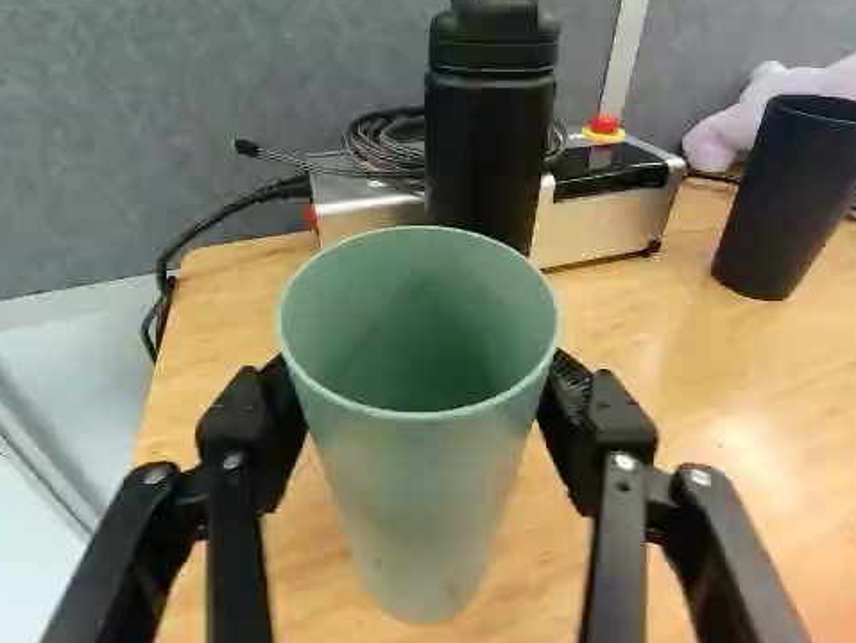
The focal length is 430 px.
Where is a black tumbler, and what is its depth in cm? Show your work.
Pixel: (804, 196)
Edges: (764, 300), (839, 98)
Size in pixels = √((839 - 764)² + (300 - 98)²) = 215 px
Real size ≈ 18.2 cm
Distance = focal length × real size / size in pixels = 430 × 18.2 / 215 = 36.4 cm
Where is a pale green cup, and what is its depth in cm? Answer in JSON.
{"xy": [419, 428], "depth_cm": 9.9}
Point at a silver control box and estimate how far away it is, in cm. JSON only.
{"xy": [599, 224], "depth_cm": 41.3}
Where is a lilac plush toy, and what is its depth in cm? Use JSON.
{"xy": [840, 85], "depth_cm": 46.8}
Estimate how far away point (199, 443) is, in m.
0.116
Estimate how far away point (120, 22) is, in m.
0.391
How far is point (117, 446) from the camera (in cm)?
63.1
